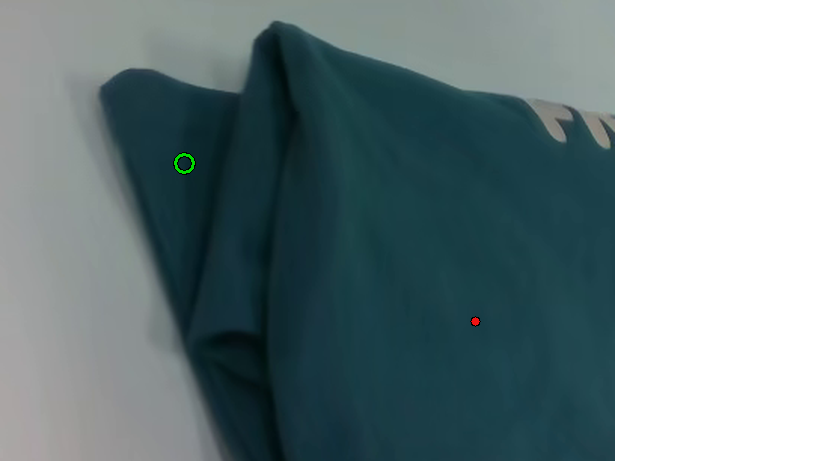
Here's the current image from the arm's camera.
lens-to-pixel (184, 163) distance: 32 centimetres
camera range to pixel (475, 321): 33 centimetres
